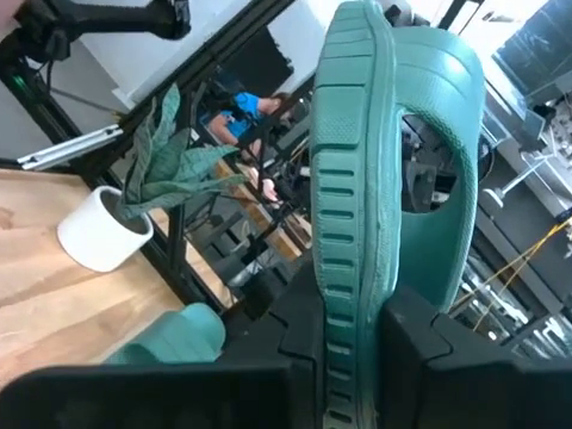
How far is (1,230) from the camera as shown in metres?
0.461

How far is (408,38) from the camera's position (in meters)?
0.095

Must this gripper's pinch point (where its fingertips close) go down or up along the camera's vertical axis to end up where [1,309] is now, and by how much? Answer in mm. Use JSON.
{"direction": "down", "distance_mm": 73}

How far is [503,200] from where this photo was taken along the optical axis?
3564 mm

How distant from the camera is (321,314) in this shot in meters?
0.075

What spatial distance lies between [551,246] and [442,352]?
4300 mm

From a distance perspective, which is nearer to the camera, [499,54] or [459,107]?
[459,107]

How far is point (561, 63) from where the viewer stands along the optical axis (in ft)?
8.225

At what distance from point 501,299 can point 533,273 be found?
1.302 ft

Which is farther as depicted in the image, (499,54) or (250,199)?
(499,54)

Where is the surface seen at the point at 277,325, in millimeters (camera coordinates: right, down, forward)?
(-1, 20, 70)

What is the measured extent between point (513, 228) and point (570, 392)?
4154 mm

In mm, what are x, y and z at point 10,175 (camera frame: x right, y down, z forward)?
(-365, -51, 541)

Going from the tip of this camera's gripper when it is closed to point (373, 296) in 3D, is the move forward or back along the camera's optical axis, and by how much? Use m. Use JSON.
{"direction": "back", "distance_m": 0.028}

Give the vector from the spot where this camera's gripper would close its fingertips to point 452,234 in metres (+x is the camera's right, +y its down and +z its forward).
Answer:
(0.035, -0.012, 0.013)

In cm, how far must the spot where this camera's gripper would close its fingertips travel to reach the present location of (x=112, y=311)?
48.0

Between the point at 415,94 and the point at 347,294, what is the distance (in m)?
0.048

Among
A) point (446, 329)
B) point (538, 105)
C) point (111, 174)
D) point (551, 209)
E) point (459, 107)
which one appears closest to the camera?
point (446, 329)

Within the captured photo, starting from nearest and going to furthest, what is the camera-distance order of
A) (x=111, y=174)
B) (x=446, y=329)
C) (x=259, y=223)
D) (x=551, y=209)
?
(x=446, y=329) < (x=111, y=174) < (x=259, y=223) < (x=551, y=209)

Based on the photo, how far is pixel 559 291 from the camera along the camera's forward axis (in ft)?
11.683

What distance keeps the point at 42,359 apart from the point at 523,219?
4041mm

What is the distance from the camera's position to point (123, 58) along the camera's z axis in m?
4.093

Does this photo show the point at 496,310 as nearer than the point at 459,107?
No

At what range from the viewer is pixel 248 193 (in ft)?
6.027

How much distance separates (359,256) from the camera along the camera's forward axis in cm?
7.9

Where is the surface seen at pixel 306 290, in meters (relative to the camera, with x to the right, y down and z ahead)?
(0.005, 0.017, 0.086)

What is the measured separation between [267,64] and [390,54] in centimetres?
365.4
